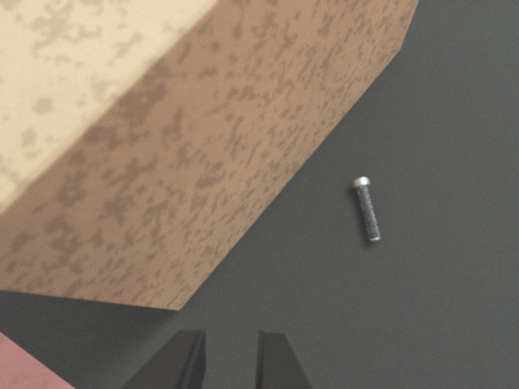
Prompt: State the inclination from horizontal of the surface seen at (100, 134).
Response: 90 degrees.

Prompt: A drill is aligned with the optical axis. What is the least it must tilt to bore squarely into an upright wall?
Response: 71 degrees.

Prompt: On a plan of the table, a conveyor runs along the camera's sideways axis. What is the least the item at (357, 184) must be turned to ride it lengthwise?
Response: 81 degrees.

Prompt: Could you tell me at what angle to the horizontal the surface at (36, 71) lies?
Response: 0 degrees.

